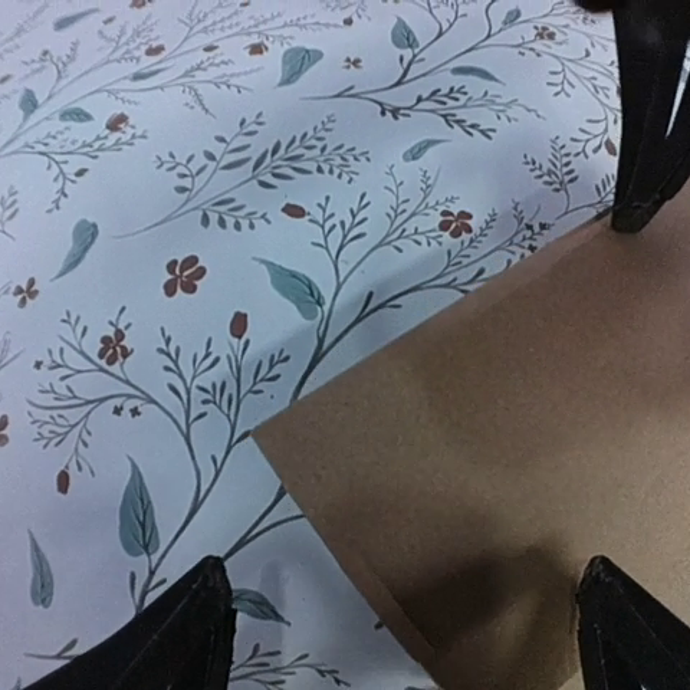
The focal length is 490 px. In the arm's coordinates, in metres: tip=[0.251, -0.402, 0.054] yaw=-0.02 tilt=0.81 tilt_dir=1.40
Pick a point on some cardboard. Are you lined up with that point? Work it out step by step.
Cardboard: at (588, 408)
Where the gripper would land if lowered straight down: (406, 590)
Gap right in the picture: about 0.043 m
Gap up in the picture: about 0.040 m
Picture right, in the arm's axes = (cos(yaw), sin(yaw)) = (cos(-0.02), sin(-0.02)) = (1.000, -0.020)
Picture up, in the arm's axes = (-sin(yaw), cos(yaw)) = (0.020, 1.000)
Move = gap right * picture right + gap up * picture up = 0.043 * (1.000, -0.020) + 0.040 * (0.020, 1.000) = (0.044, 0.039) m
Target = tip + move = (0.251, -0.402) + (0.044, 0.039) = (0.295, -0.363) m
Distance to move = sqrt(0.044^2 + 0.039^2) = 0.059 m
Lined up (within 0.02 m)? 0.059 >= 0.02, so no
